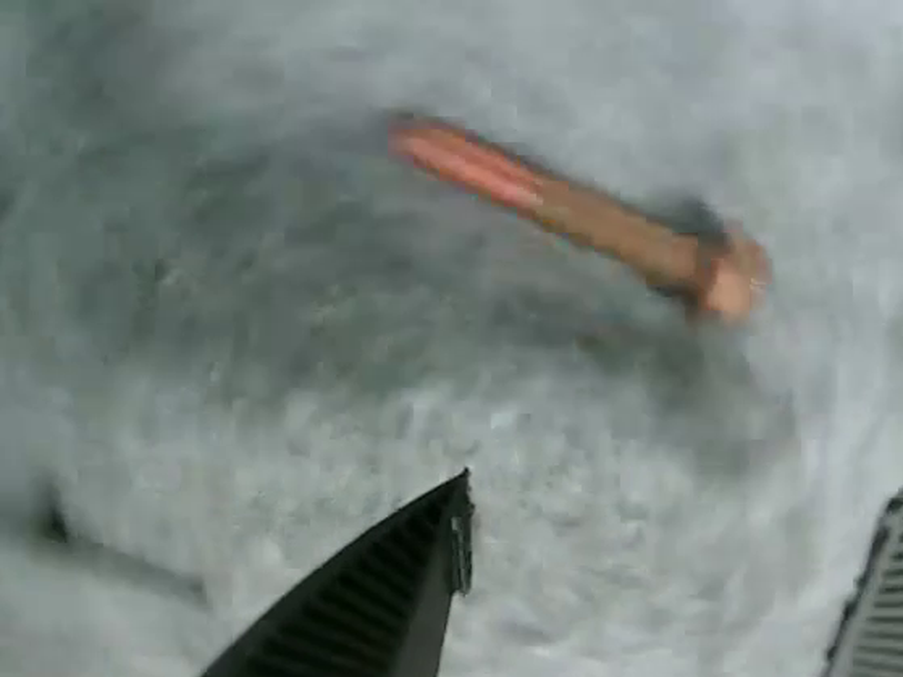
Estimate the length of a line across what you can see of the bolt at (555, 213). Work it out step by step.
Actual size ≈ 7.5 cm
Opposite edges: (417, 165), (766, 288)
Apparent size = √((766 − 417)² + (288 − 165)²) = 370 px
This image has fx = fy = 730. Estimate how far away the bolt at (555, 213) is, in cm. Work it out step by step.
Depth = focal length × actual size ÷ apparent size = 730 × 7.5 ÷ 370 = 14.8 cm
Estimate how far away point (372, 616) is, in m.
0.10
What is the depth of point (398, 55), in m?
0.14
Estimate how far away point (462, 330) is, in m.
0.15
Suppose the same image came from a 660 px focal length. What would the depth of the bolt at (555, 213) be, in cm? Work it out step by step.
Depth = focal length × actual size ÷ apparent size = 660 × 7.5 ÷ 370 = 13.4 cm
